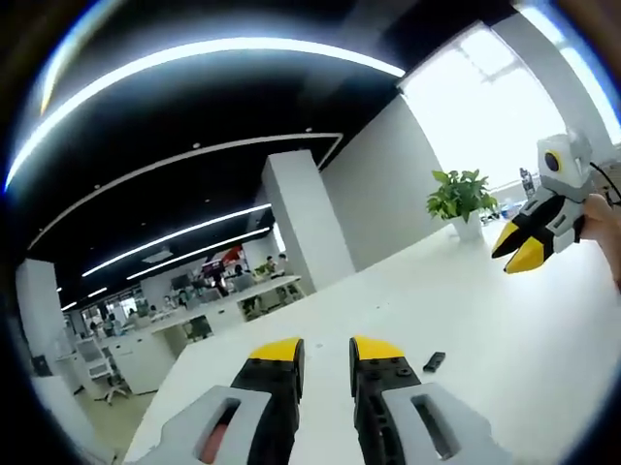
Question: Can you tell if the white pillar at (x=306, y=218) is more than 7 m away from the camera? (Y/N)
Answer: N.

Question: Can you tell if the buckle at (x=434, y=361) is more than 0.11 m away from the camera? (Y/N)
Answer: Y.

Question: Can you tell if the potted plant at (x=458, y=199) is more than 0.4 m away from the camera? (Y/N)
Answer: Y.

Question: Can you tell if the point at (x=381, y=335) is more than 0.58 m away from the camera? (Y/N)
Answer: N.

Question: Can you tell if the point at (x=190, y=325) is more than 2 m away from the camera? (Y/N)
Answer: Y.

